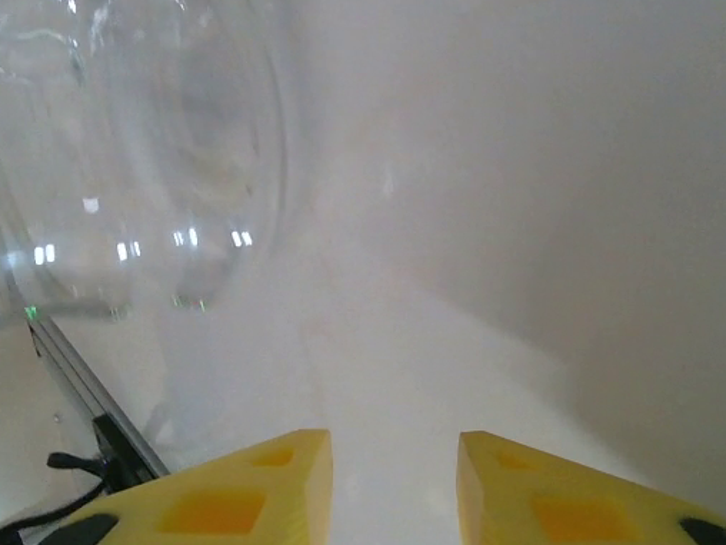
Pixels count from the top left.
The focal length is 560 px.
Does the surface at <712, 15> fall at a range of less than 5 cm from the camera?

No.

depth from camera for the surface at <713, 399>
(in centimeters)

Roughly 7.7 cm.

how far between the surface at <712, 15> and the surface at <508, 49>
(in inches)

My estimate is 1.1 in.

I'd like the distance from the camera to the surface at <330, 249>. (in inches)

Maybe 5.4 in.

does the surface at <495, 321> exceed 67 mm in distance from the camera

Yes.

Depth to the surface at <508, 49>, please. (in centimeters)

Depth: 8.4 cm.

